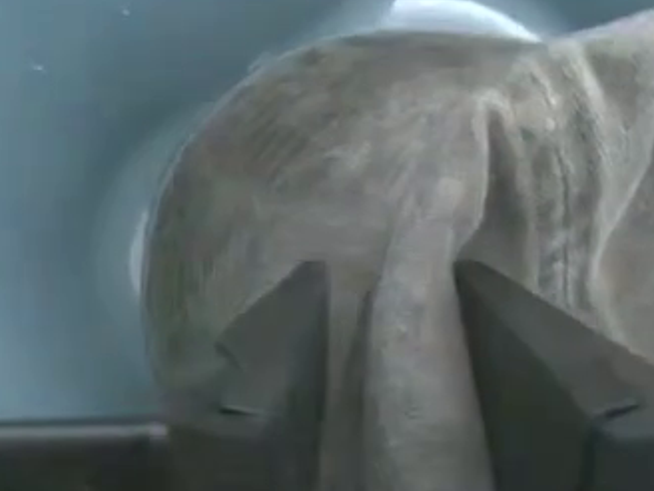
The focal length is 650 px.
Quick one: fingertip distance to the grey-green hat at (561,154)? Around 3.5 centimeters, I'd say.
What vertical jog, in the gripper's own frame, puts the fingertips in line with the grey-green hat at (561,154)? It's 2.1 centimeters up.
